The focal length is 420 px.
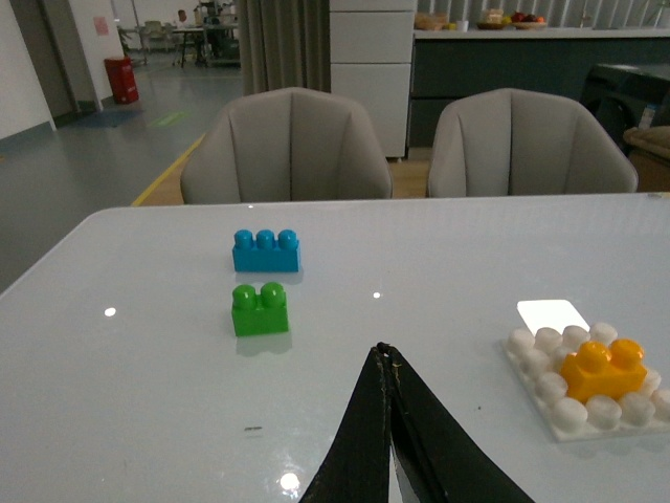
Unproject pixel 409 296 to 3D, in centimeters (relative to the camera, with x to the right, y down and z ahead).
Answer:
(10.2, 5.2, 57.3)

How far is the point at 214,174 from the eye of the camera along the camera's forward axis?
0.98m

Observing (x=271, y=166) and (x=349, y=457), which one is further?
(x=271, y=166)

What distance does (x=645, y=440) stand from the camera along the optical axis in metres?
0.37

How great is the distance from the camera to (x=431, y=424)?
0.07m

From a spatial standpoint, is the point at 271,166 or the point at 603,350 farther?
the point at 271,166

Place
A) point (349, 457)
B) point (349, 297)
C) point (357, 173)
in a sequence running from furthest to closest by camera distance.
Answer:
point (357, 173)
point (349, 297)
point (349, 457)

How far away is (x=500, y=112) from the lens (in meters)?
1.03

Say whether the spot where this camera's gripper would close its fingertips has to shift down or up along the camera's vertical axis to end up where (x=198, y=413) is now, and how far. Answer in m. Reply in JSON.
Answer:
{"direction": "down", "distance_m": 0.131}

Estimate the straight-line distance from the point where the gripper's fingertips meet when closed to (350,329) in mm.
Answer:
416

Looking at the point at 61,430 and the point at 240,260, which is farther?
the point at 240,260

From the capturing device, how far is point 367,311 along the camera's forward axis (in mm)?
543

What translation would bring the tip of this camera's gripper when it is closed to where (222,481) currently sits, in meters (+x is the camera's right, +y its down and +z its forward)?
(-0.103, 0.165, 0.244)

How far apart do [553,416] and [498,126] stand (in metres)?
0.82

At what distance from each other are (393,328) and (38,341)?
434 millimetres

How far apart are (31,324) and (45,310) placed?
0.03 metres

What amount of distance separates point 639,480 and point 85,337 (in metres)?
0.59

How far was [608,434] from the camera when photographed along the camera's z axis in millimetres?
372

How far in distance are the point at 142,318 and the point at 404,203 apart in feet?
1.76

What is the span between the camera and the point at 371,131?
3.263 ft

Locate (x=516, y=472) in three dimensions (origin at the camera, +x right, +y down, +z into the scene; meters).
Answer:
(0.152, 0.180, 0.348)

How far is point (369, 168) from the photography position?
960mm

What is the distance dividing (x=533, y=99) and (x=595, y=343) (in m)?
0.84

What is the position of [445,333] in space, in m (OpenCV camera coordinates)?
(0.133, 0.092, 0.505)

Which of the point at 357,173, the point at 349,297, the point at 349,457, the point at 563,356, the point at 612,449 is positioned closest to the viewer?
the point at 349,457

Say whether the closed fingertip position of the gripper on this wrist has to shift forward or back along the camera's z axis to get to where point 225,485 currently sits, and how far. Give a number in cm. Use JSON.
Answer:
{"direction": "forward", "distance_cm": 24.1}

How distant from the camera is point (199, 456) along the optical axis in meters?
0.37
